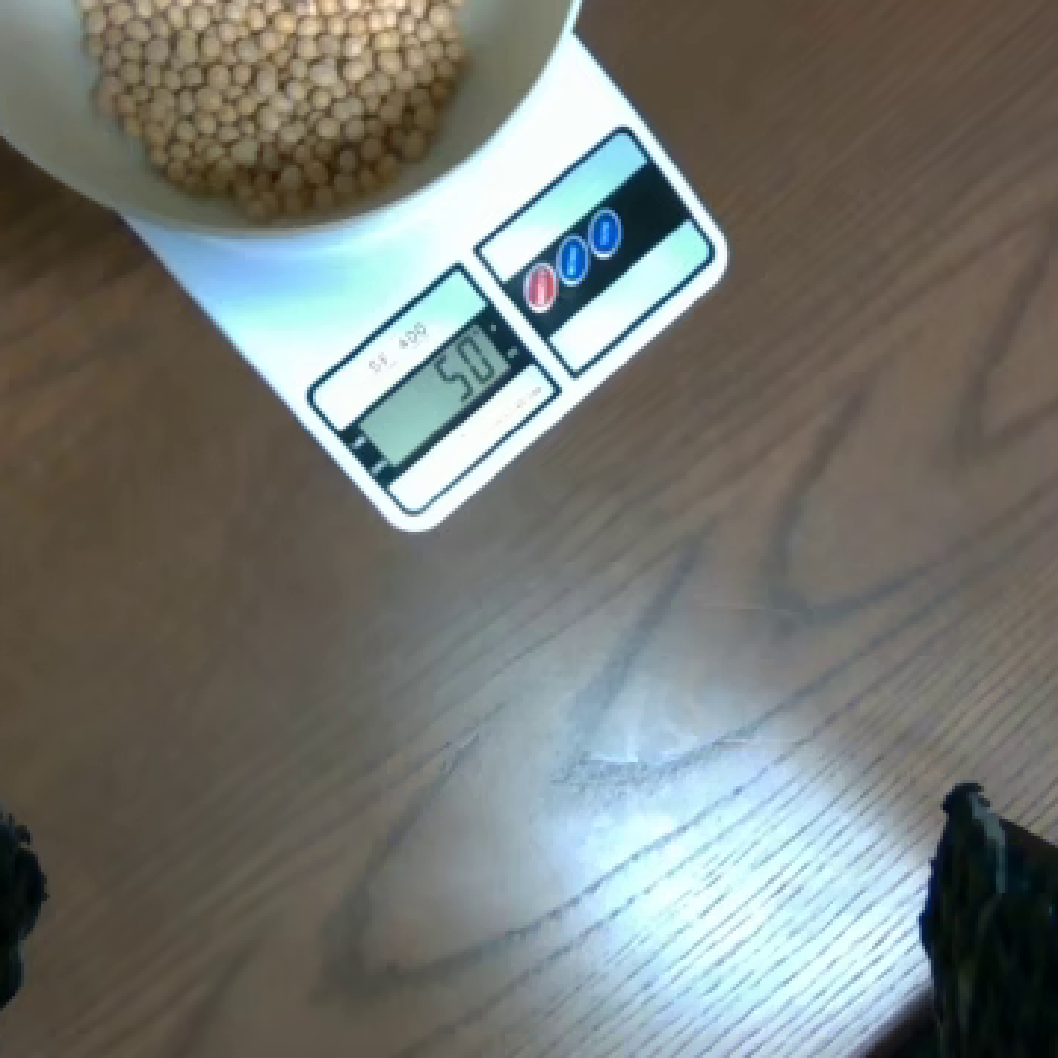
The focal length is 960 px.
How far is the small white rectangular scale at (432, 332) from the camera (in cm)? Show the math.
True size: about 15.1 cm
Edge pixels: (272, 385), (616, 88)
Apparent size = sqrt((616 - 272)^2 + (385 - 88)^2) = 454 px
Depth = focal length * true size / apparent size = 960 * 15.1 / 454 = 31.9 cm
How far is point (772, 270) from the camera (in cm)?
34.8
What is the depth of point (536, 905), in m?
0.348
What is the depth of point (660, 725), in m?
0.350
